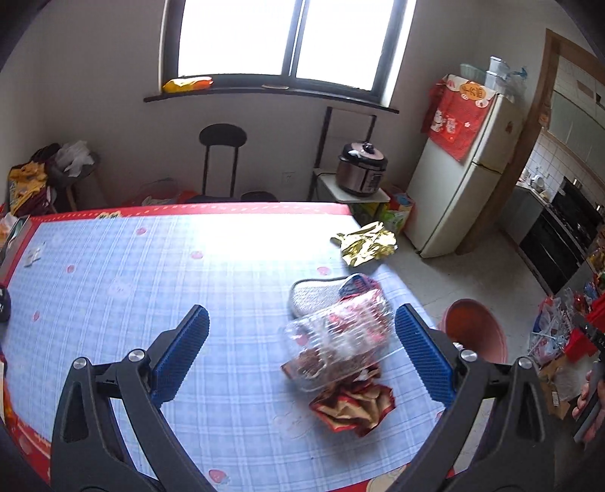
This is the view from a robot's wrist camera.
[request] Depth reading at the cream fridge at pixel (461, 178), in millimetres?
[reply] 1208
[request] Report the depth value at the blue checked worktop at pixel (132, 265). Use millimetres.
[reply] 401
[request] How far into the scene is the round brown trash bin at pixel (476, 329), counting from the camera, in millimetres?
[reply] 517
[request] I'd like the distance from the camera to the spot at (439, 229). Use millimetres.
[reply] 1458
